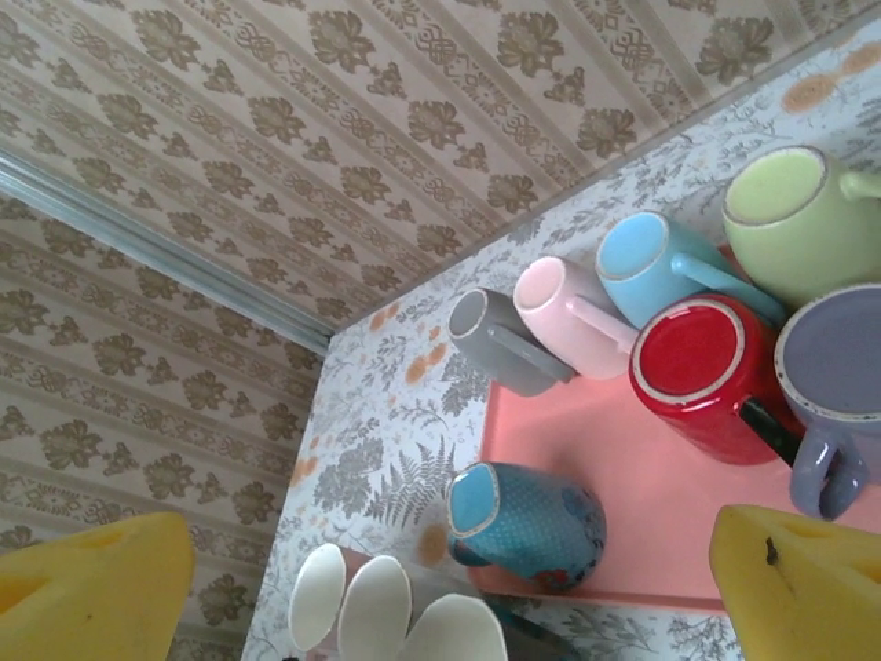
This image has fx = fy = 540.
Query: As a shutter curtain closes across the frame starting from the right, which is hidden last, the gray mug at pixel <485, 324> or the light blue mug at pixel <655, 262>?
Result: The gray mug
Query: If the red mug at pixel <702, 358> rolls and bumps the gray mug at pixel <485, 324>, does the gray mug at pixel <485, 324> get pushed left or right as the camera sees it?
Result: Left
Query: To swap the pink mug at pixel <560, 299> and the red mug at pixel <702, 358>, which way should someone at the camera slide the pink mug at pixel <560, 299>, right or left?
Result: Right
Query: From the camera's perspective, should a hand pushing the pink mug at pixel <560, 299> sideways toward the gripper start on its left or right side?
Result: Right
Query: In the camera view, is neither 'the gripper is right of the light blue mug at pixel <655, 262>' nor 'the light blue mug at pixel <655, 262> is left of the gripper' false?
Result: No
